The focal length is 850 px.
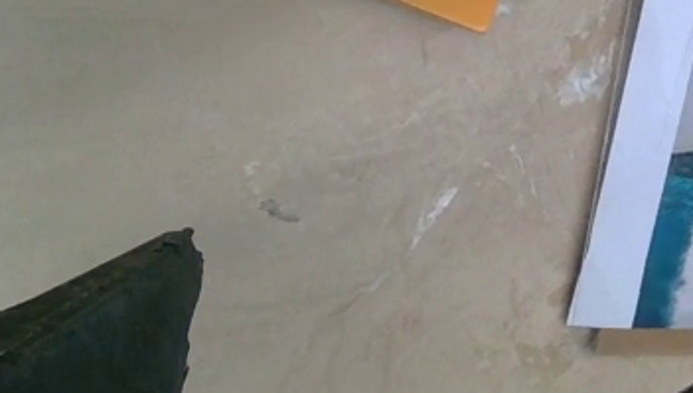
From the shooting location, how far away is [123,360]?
0.124m

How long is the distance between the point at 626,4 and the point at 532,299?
108mm

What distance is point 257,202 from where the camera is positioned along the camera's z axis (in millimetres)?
257

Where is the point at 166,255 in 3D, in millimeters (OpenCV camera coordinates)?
(-27, 9, 139)

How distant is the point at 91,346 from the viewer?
11.5cm

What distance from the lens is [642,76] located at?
0.283 m

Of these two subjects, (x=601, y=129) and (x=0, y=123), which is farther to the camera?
(x=601, y=129)

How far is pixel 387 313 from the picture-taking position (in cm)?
28.1

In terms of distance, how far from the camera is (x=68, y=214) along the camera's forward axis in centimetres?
24.3

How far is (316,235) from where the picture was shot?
266 millimetres

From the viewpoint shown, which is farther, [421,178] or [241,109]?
[421,178]

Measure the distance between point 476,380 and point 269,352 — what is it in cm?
7.5

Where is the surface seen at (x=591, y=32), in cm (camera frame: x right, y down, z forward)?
(8.2, -5.5, 27.4)

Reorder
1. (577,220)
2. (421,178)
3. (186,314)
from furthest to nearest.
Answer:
(577,220)
(421,178)
(186,314)

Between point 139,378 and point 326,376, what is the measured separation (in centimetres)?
15.5

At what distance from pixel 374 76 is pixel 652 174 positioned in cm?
11.4

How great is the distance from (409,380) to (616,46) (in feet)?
0.436

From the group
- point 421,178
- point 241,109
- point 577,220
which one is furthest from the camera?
point 577,220

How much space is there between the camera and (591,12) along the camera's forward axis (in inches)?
10.68

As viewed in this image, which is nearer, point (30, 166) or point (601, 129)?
point (30, 166)

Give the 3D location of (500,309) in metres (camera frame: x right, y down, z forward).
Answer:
(0.054, 0.039, 0.294)

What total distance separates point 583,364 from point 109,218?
0.174 meters

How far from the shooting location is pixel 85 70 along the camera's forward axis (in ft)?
0.764
